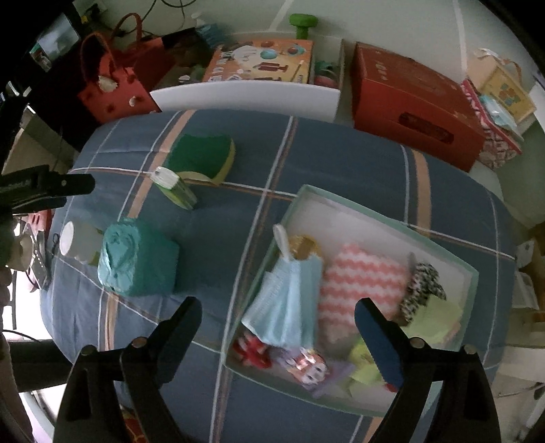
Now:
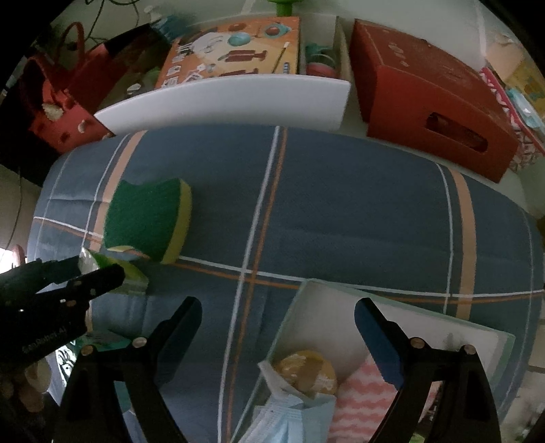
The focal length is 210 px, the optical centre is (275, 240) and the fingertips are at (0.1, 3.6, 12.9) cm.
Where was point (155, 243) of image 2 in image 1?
[211, 168]
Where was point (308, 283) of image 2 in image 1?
[306, 187]
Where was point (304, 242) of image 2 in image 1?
[304, 177]
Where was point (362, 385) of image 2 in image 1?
[342, 261]
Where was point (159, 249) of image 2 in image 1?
[214, 171]
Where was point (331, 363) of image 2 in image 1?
[320, 245]
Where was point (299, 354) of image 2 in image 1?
[298, 236]
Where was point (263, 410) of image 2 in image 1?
[271, 276]
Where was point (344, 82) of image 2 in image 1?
[336, 90]
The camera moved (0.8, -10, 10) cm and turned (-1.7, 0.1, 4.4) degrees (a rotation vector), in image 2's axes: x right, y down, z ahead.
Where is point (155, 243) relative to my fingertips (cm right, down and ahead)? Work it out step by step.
Same point in image 1: (211, 168)
Lens distortion: too large to triangulate
Estimated depth ~ 15.7 cm
Right of the camera ~ -10.2 cm
Down from the camera ~ 0.3 cm
Offset = (right, down, depth) - fingertips = (-10.2, 0.3, 15.7) - (0.1, 3.6, 12.9) = (-10.3, -3.3, 2.8) cm
Would closing now pinch that exact spot? no
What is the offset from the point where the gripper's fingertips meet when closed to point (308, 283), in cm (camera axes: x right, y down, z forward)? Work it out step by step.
Same point in image 1: (306, 187)
Lens distortion: small
With the camera's turn undone = (306, 187) rotated by (1.7, -0.1, -4.4) degrees = (301, 178)
Disparity in y = 178 - 283 = -105 px
Pixels from centre = 178 - 240 = -62 px
Depth = (focal length * move down - pixels from centre * move ahead) / disparity = (210 * (-10) - (-62) * 10) / (-105) = (-2100 - (-620)) / (-105) = -1480 / (-105) = 14.1 cm
Right of the camera = (x - centre x) * depth / focal length = (308 - 275) * 14.1 / 210 = 2.2 cm
Down from the camera = (y - centre y) * depth / focal length = (283 - 240) * 14.1 / 210 = 2.9 cm
Offset = (right, down, depth) - fingertips = (2.2, 2.9, 14.1) - (0.1, 3.6, 12.9) = (2.1, -0.7, 1.2) cm
Would closing now pinch that exact spot? maybe
